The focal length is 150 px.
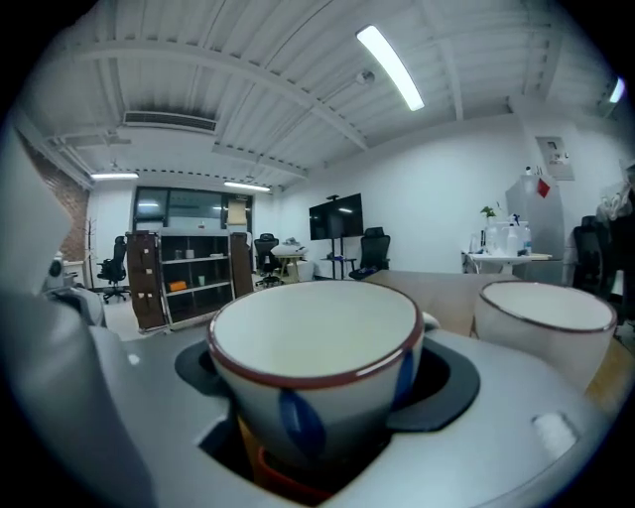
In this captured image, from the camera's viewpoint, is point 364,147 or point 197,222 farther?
point 197,222

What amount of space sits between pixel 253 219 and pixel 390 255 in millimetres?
3873

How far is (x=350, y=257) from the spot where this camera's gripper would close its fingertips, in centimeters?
277.2

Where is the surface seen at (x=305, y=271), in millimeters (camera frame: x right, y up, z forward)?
(-354, -489, 3427)

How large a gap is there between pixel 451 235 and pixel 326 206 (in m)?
2.123

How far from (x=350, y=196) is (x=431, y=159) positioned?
56.98 inches

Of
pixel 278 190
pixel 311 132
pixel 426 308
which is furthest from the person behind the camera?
pixel 278 190

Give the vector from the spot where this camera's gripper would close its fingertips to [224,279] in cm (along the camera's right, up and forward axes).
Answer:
(-119.5, -31.2, 157.1)

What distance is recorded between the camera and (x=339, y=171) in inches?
120.47

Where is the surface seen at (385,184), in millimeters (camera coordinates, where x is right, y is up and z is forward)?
(1144, 1166, 2384)

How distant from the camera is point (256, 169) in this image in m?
3.379

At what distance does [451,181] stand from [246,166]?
419.5cm

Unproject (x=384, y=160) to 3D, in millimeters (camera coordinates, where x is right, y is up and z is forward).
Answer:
(1159, 1631, 2346)

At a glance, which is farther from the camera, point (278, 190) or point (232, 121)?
point (278, 190)

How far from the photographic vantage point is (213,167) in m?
2.982

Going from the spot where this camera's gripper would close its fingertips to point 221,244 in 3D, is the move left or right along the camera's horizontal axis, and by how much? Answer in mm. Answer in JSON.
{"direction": "left", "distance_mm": 1302}

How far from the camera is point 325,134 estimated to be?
2365 millimetres

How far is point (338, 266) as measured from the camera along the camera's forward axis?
291.3cm

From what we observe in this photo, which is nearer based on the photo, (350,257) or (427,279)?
(427,279)

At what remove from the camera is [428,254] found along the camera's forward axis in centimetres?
196.9

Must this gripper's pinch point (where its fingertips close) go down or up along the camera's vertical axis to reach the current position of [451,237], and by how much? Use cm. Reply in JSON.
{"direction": "up", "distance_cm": 23.2}

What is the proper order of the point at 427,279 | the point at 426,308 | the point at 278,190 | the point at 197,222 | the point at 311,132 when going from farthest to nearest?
1. the point at 278,190
2. the point at 197,222
3. the point at 311,132
4. the point at 427,279
5. the point at 426,308

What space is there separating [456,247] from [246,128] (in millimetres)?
3814

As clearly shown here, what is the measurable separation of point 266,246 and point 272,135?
7.076 ft

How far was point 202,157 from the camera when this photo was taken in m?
2.459

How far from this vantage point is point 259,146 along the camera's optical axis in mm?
2576

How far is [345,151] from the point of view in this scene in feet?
9.443
